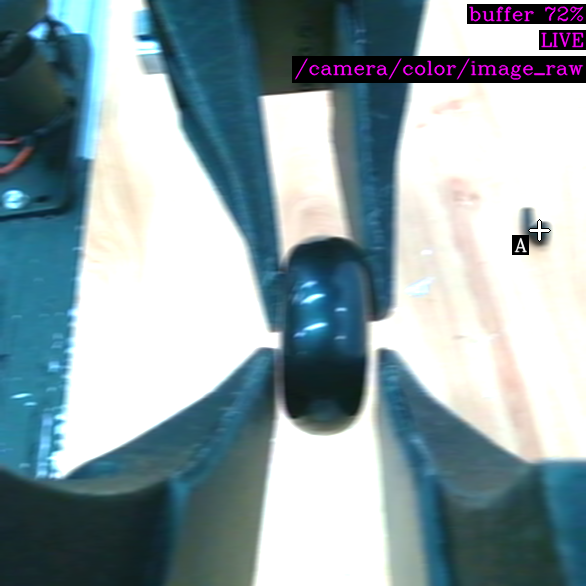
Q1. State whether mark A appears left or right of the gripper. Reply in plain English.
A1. That's right.

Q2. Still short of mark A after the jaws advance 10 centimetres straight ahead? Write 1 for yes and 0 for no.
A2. 1

